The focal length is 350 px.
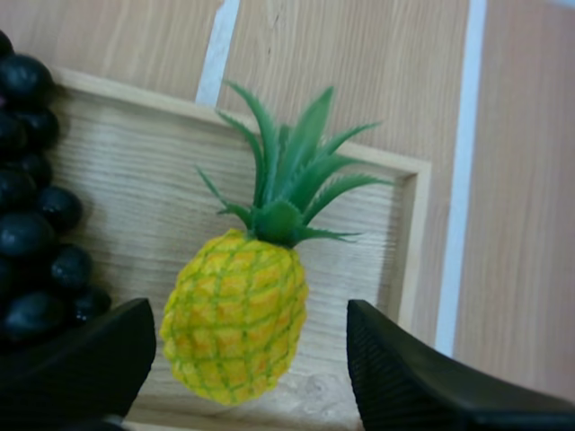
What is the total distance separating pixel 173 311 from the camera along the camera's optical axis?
5.37 inches

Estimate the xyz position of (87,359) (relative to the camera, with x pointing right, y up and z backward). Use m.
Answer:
(-0.046, -0.032, -0.079)

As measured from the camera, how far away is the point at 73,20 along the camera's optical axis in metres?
0.195

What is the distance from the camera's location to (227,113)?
0.605 ft

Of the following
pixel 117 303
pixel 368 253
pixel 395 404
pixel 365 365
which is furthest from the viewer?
pixel 368 253

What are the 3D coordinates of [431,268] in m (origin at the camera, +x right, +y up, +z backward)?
(0.087, -0.031, -0.212)

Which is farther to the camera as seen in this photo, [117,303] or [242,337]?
[117,303]

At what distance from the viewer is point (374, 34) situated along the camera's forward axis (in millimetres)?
225

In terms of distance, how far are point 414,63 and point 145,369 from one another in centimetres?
22.9

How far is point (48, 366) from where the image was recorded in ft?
0.221

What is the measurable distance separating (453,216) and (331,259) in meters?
0.087

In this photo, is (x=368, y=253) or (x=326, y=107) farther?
(x=368, y=253)

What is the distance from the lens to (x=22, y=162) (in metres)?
0.153

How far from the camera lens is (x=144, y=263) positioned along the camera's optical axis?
17.9 cm

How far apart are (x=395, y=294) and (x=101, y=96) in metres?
0.184

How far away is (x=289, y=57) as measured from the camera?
0.213 metres

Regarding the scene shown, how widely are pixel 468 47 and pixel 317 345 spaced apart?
219mm

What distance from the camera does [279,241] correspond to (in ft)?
0.452

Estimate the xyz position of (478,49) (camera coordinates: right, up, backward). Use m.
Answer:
(0.129, 0.116, -0.236)

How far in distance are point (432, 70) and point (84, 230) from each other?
231 mm

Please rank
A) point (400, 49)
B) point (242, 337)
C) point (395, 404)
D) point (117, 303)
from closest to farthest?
point (395, 404) → point (242, 337) → point (117, 303) → point (400, 49)

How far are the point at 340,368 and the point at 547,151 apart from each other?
0.661 feet

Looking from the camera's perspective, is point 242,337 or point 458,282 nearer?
point 242,337
